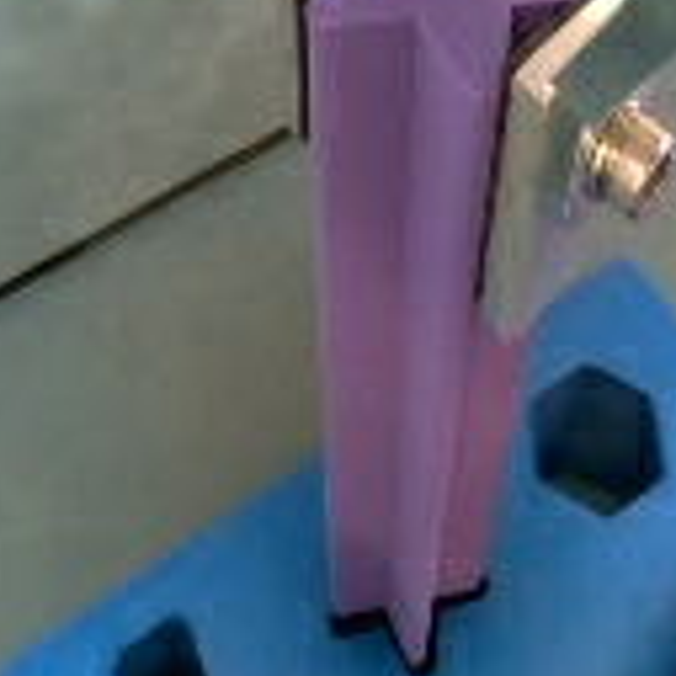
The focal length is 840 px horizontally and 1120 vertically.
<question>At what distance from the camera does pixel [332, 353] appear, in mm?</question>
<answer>Approx. 167 mm.</answer>
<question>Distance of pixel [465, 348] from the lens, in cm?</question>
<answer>Approx. 15.9 cm.</answer>
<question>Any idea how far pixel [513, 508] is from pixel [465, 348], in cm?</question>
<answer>Approx. 10.1 cm.</answer>
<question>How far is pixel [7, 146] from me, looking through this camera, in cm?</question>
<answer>Approx. 36.9 cm.</answer>
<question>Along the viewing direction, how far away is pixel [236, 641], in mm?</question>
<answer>Approx. 236 mm.</answer>
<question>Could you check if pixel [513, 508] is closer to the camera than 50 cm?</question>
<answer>Yes.</answer>
